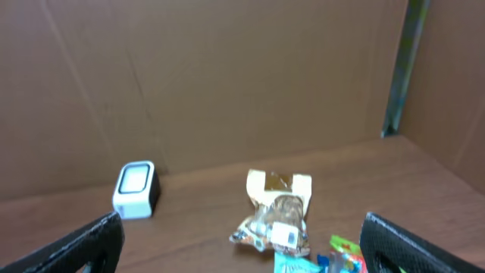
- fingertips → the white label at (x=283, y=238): 419 millimeters
